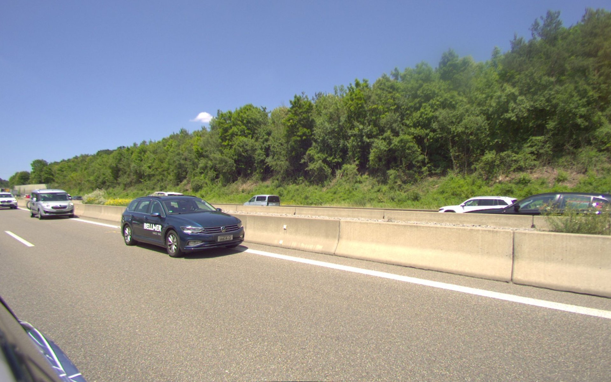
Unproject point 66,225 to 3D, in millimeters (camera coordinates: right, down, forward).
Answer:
(-11787, 1750, 15942)

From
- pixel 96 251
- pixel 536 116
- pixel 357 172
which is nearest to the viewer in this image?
pixel 96 251

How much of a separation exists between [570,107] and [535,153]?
4.41m

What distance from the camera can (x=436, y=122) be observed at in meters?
35.1

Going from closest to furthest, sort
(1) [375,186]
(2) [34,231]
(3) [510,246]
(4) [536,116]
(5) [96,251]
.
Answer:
1. (3) [510,246]
2. (5) [96,251]
3. (2) [34,231]
4. (4) [536,116]
5. (1) [375,186]

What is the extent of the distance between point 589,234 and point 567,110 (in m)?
30.6

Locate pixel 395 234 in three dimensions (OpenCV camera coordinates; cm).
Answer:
(197, 90, 659)

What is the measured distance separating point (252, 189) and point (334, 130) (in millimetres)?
17194

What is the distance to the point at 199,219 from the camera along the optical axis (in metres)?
8.17

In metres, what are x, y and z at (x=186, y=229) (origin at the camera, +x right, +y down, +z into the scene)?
(-2.81, 0.95, 7.79)

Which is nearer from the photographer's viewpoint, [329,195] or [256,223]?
[256,223]

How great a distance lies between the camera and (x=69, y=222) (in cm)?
1756

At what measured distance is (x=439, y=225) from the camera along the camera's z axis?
7.19 meters

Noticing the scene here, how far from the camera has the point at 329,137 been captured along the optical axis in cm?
4456

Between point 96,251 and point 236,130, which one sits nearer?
point 96,251

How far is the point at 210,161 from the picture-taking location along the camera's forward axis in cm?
6457

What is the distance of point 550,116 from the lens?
3244 centimetres

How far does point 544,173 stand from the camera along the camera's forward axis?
29097 mm

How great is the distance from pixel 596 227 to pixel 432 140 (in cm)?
3204

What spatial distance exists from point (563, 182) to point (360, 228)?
95.1ft

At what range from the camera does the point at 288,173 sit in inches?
1998

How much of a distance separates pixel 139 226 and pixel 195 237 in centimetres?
190

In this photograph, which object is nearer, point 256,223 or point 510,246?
point 510,246
